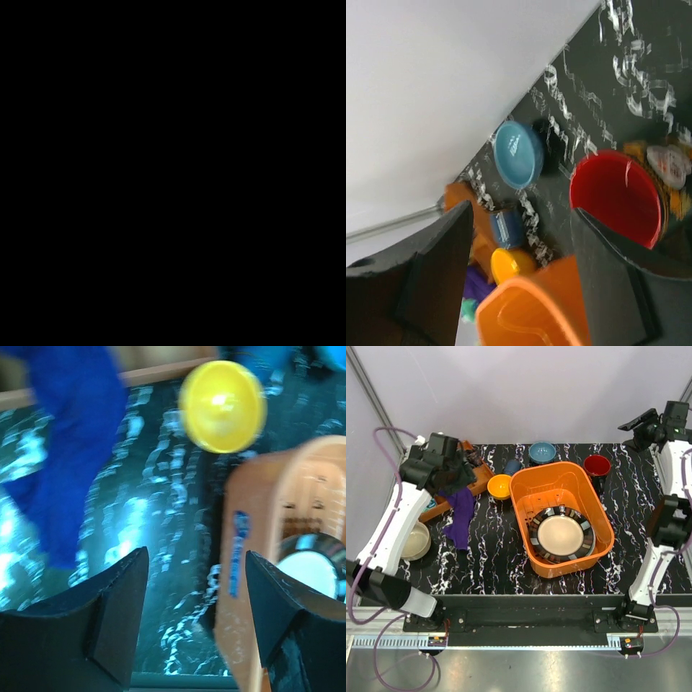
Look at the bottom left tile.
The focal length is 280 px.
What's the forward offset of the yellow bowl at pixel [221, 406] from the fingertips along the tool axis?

29 centimeters.

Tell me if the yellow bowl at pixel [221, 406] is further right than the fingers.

Yes.

